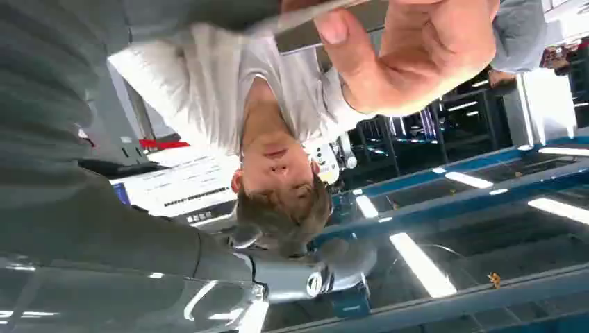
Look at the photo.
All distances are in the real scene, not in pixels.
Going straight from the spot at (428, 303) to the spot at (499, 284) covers 0.51 m.
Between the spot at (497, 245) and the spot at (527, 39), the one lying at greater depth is the spot at (497, 245).
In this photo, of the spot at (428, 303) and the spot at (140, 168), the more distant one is the spot at (428, 303).
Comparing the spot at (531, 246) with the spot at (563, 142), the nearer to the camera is the spot at (531, 246).
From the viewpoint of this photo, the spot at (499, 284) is 2.07 m away.
